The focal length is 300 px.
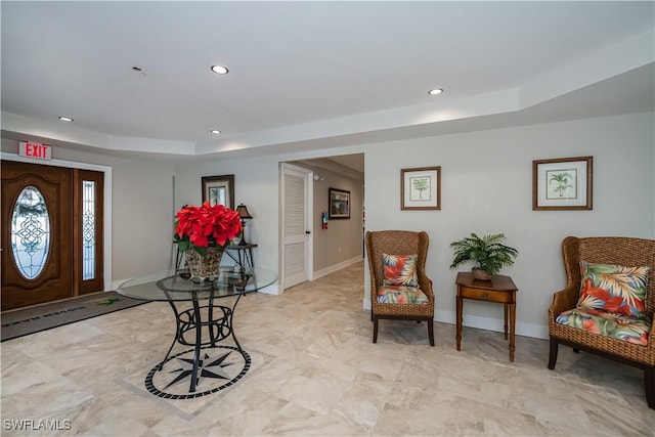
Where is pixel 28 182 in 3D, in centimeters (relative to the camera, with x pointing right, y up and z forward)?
(-403, 48, 400)

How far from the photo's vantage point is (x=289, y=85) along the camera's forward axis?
260 cm

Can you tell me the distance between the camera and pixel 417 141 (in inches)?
143

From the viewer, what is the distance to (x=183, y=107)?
3137 millimetres

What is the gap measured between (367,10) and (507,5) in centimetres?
75

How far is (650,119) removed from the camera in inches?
105

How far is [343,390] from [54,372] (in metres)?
2.31

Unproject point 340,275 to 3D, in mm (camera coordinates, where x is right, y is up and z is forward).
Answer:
(263, -1180, 6121)

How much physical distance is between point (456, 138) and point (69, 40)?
11.5 ft

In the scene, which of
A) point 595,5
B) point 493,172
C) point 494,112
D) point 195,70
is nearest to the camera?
point 595,5

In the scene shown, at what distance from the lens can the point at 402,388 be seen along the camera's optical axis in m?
2.17

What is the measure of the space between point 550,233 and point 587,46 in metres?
1.74

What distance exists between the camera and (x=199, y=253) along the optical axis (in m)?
2.27

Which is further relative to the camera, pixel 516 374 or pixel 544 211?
pixel 544 211

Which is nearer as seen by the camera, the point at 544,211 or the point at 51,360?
the point at 51,360

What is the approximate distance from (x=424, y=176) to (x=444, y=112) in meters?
0.84

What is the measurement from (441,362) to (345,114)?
8.72 ft

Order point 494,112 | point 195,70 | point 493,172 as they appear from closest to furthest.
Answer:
point 195,70 → point 494,112 → point 493,172

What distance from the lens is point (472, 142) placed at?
3.35 m

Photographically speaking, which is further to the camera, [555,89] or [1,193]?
[1,193]

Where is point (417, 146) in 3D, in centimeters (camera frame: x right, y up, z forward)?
(110, 88, 364)

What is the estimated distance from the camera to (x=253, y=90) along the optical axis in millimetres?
2703

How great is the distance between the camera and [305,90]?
271cm
